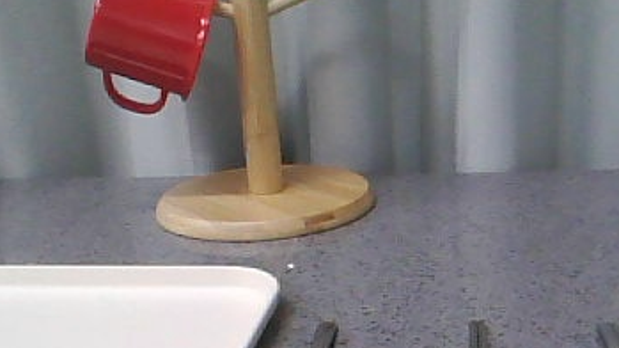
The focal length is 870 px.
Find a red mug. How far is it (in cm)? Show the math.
Location: (148, 29)
Edge pixels: (88, 28), (201, 59)
Size in the image = sqrt((201 - 88)^2 + (59 - 28)^2) = 117 px
True size: about 6.8 cm
Distance from the camera = focal length * true size / size in the image = 870 * 6.8 / 117 = 50.6 cm
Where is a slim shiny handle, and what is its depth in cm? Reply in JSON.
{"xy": [609, 334], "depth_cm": 39.5}
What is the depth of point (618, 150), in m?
0.664
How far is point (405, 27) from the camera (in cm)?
66.5
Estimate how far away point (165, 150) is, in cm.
70.2
